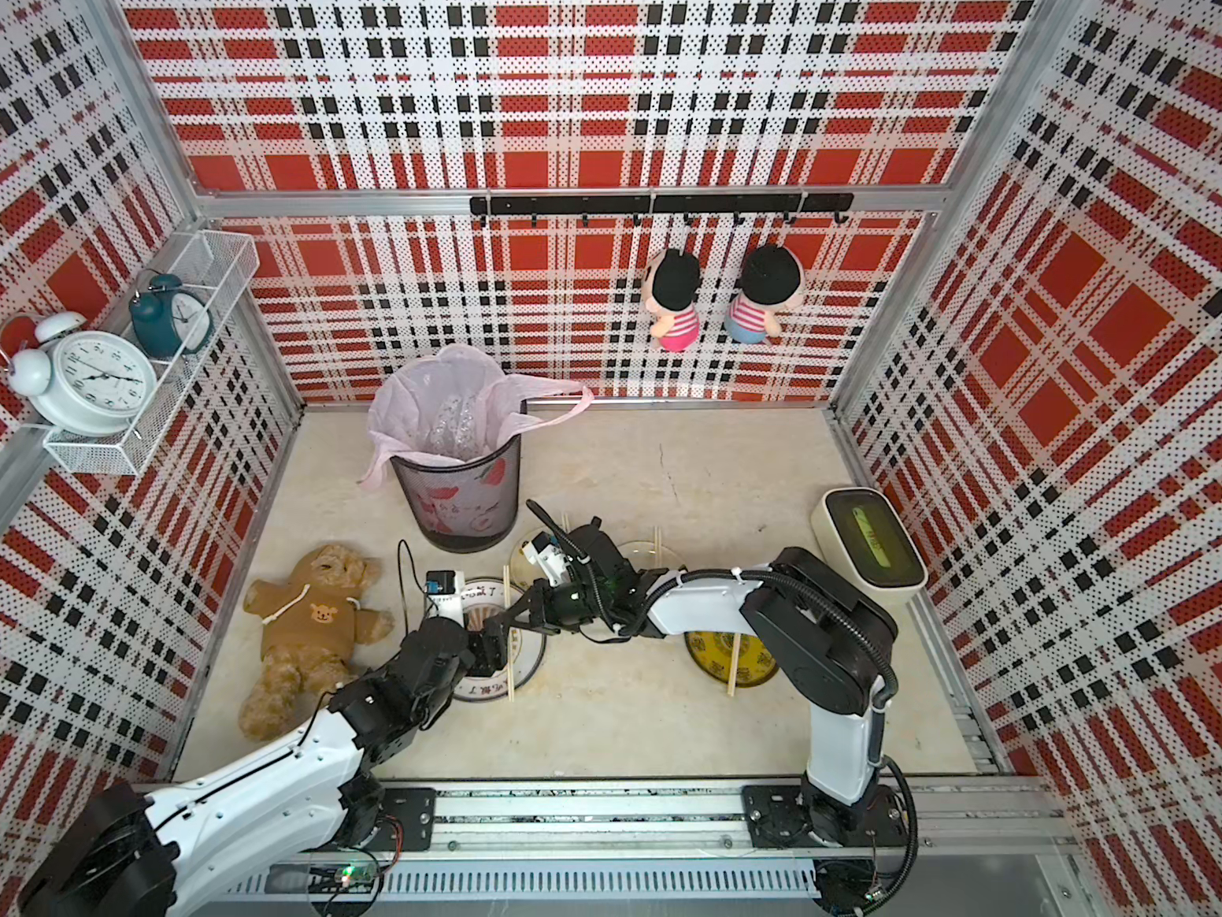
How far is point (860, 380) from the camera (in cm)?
118.2
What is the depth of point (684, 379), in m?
1.27
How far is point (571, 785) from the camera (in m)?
0.79
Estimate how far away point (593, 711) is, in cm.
84.8
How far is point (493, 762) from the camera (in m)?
0.80
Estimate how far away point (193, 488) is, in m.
0.93
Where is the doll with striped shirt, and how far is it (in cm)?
(751, 317), 100.6 cm
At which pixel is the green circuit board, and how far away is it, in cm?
(359, 877), 70.3 cm
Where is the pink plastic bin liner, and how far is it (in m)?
(449, 406), 0.982 m
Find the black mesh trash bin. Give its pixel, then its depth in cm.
(472, 506), 89.3 cm
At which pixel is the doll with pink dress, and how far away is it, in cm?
(672, 311), 99.1 cm
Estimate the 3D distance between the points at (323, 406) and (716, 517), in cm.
87.2
